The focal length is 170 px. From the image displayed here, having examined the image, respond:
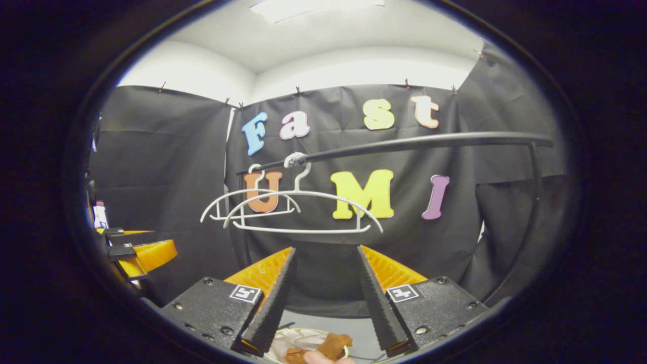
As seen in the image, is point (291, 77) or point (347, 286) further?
point (291, 77)

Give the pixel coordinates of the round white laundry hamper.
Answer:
(283, 345)

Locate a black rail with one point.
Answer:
(424, 142)

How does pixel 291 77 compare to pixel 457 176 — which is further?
pixel 291 77

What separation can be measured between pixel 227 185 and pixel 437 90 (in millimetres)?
1881

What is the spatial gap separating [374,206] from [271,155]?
0.69 metres

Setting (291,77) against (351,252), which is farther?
(291,77)

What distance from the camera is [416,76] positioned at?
1046 mm

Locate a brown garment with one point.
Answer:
(331, 346)

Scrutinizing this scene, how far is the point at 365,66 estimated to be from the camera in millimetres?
1216

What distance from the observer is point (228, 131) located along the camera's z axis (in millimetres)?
970

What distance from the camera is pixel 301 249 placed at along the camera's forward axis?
0.86 metres

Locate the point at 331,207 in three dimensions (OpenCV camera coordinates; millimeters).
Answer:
(38, 130, 847)

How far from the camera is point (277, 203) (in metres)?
0.84

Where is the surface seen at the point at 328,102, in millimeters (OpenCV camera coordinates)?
(28, -645, 972)

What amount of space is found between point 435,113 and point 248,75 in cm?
223.5

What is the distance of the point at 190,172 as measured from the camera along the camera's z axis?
74.4cm

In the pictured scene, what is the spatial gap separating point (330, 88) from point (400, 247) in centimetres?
127.3

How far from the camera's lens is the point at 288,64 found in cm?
150.7

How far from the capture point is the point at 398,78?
1.08m
